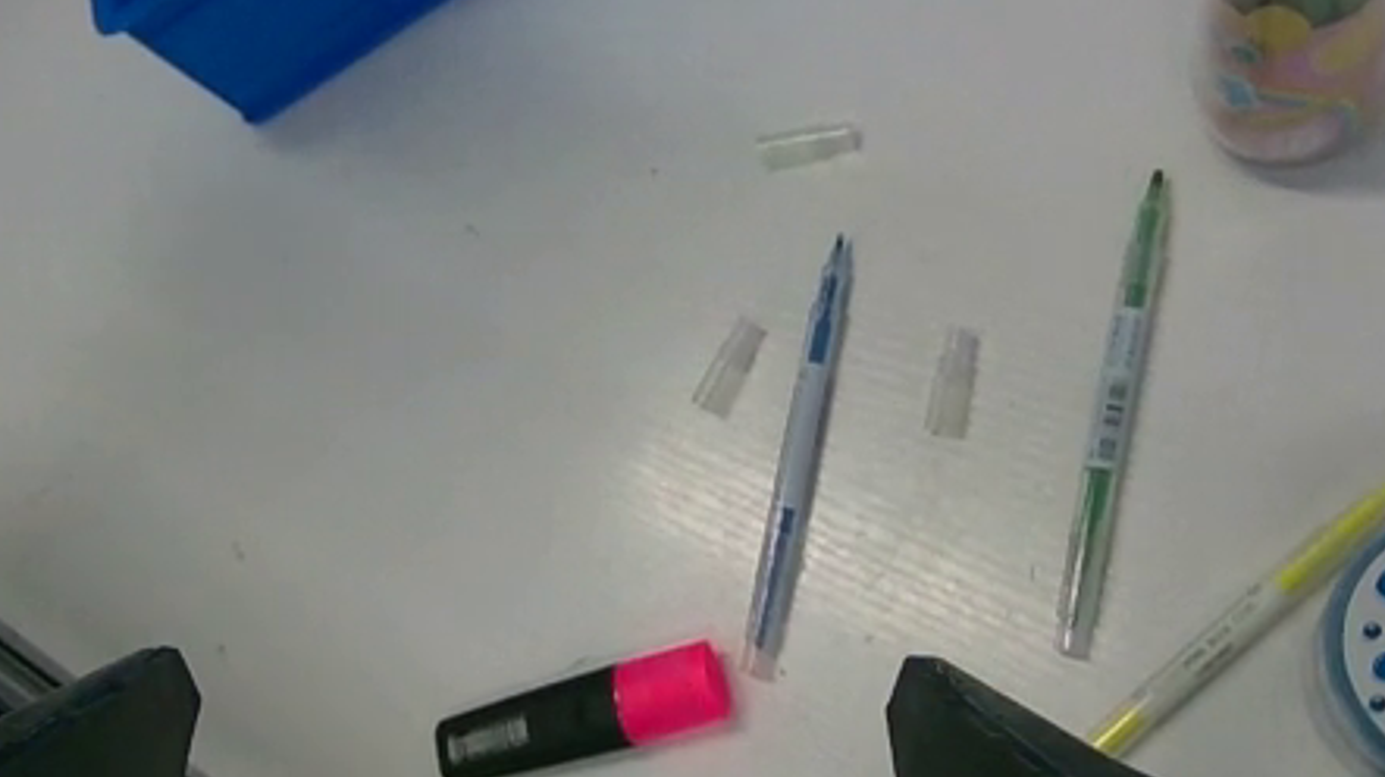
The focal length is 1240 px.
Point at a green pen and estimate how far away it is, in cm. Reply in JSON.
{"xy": [1110, 408], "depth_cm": 34.8}
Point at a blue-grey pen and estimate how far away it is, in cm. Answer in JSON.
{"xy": [800, 449], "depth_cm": 39.2}
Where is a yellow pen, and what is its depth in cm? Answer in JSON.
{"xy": [1254, 606], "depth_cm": 32.1}
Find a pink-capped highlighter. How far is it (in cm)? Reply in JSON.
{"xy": [587, 712], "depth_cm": 39.3}
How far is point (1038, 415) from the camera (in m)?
0.36
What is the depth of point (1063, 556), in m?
0.35
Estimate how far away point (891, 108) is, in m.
0.41
